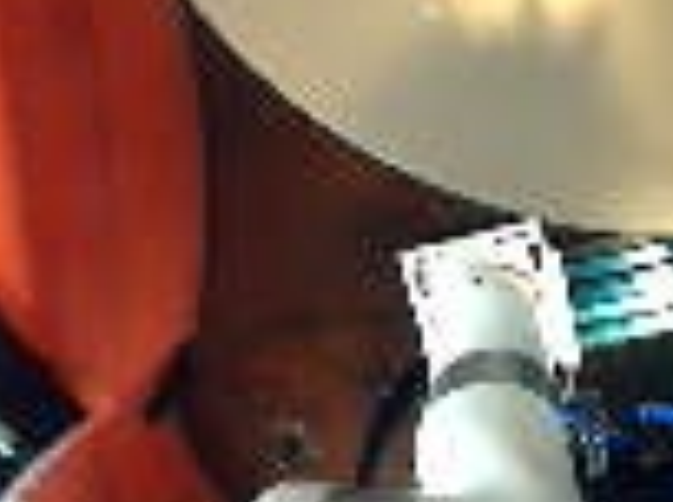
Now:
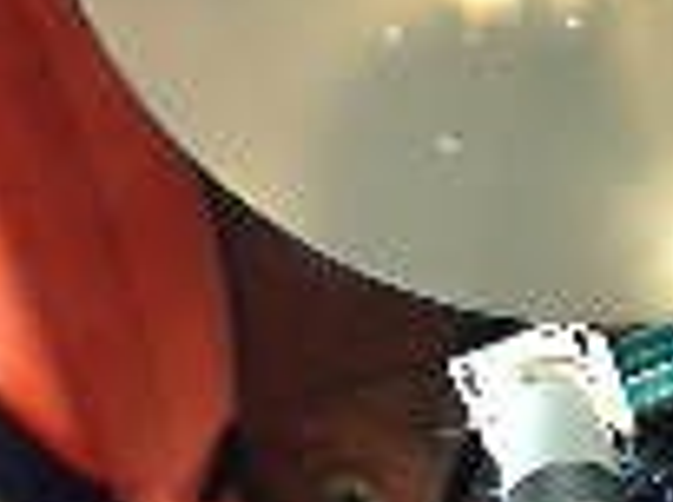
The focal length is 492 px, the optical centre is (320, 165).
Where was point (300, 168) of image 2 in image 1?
[290, 23]
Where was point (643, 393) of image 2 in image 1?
[591, 332]
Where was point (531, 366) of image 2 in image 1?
[481, 269]
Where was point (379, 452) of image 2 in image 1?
[325, 398]
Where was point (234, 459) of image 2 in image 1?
[183, 379]
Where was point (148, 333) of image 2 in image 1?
[121, 227]
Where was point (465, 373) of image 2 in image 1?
[415, 268]
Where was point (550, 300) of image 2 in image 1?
[507, 188]
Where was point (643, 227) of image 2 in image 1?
[607, 129]
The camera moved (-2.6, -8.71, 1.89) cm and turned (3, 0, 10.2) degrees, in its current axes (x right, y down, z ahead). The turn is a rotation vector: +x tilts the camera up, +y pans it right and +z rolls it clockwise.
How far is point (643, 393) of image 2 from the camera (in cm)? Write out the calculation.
Match in image 1: (591, 332)
Lens distortion: too large to triangulate
Estimated depth ~ 38.4 cm
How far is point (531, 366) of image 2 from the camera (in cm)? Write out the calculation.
Match in image 1: (481, 269)
Lens distortion: too large to triangulate
Estimated depth ~ 38.7 cm
